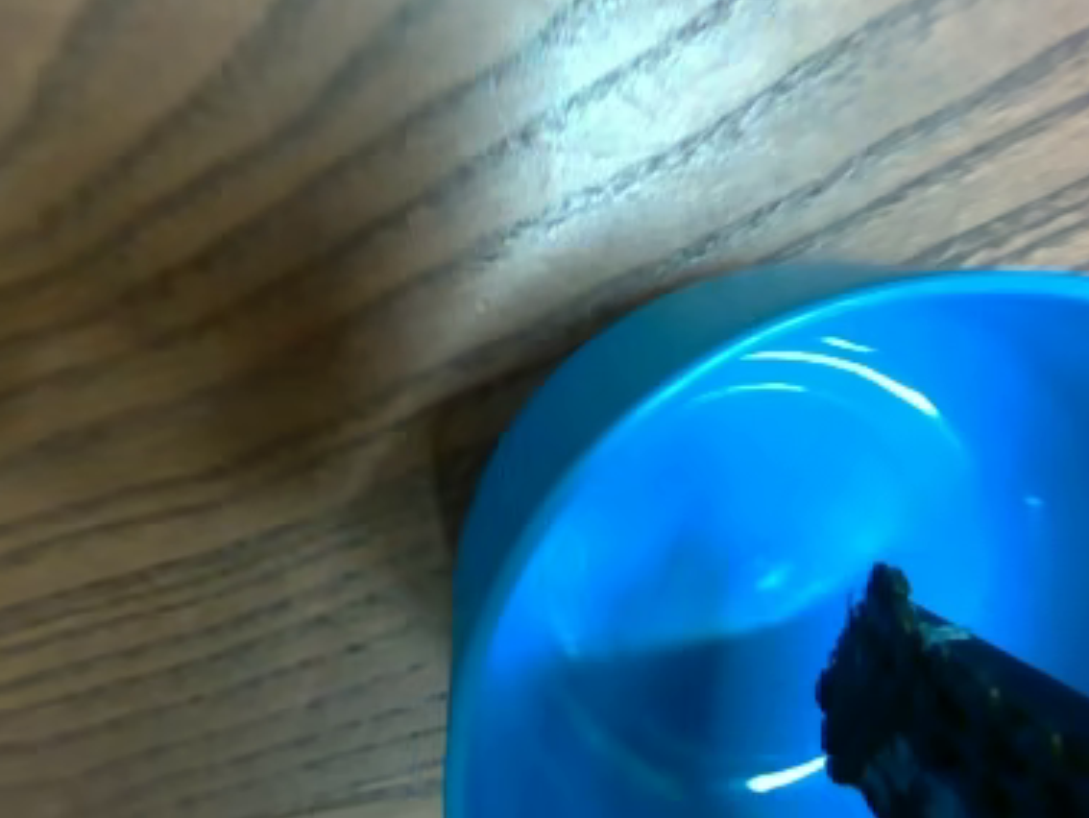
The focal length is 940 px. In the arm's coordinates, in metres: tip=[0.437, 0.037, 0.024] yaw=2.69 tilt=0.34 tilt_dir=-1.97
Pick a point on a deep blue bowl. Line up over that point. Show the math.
Deep blue bowl: pixel (1024, 433)
Going straight down, the gripper lands at: (406, 534)
Gap right in the picture ≈ 0.075 m
Gap up in the picture ≈ 0.017 m
Picture right, in the arm's axes = (cos(yaw), sin(yaw)) = (cos(2.69), sin(2.69)) = (-0.900, 0.436)
Picture up, in the arm's axes = (-sin(yaw), cos(yaw)) = (-0.436, -0.900)
Move = gap right × picture right + gap up × picture up = 0.075 × (-0.900, 0.436) + 0.017 × (-0.436, -0.900) = (-0.075, 0.017) m
Goal = tip + move = (0.437, 0.037) + (-0.075, 0.017) = (0.362, 0.054) m
Length of the move = √((-0.075)² + 0.017²) = 0.077 m
Lined up to begin with (within 0.02 m)? 0.077 ≥ 0.02, so no
